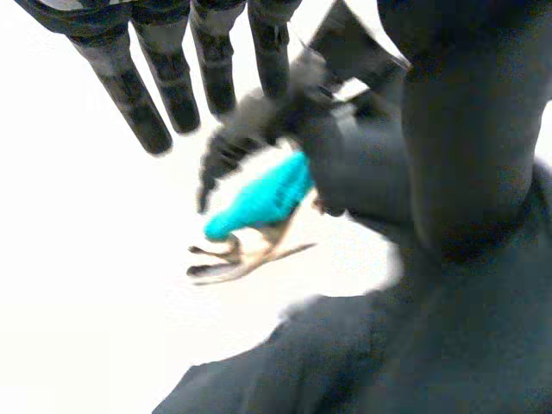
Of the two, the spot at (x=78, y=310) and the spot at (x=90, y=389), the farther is the spot at (x=78, y=310).
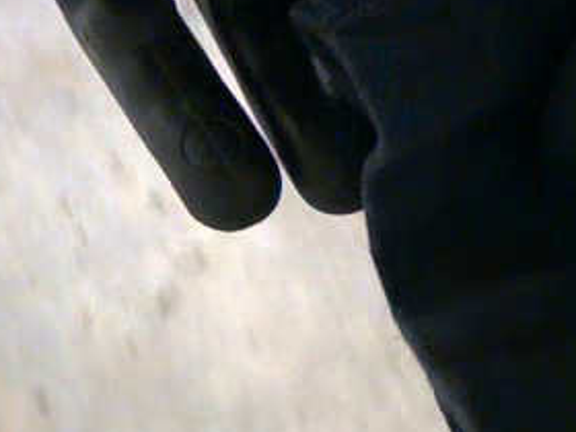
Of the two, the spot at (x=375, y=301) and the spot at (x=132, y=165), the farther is the spot at (x=132, y=165).
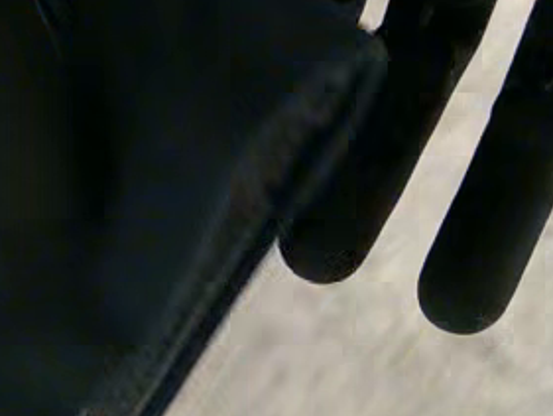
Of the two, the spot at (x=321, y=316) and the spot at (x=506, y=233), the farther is the spot at (x=321, y=316).
